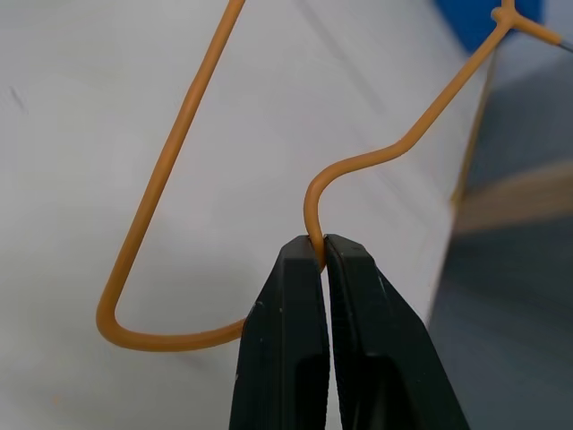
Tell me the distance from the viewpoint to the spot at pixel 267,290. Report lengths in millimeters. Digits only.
75
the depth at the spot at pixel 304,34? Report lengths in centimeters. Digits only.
25.1
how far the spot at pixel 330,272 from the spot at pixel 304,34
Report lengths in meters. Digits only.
0.218
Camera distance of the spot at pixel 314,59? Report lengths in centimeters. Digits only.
25.1
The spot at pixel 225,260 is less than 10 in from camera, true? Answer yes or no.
Yes
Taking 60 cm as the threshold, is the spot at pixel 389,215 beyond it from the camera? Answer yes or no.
No
